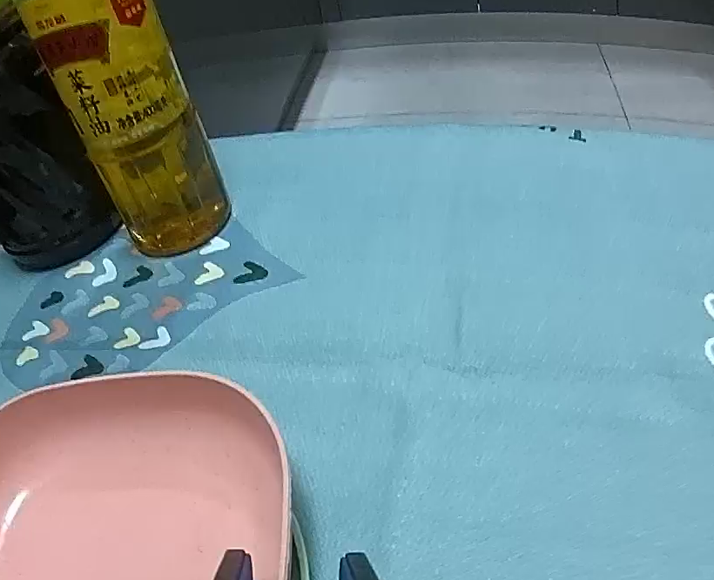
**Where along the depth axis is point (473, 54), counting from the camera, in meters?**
1.503

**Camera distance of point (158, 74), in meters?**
0.256

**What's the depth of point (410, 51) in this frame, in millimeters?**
1552

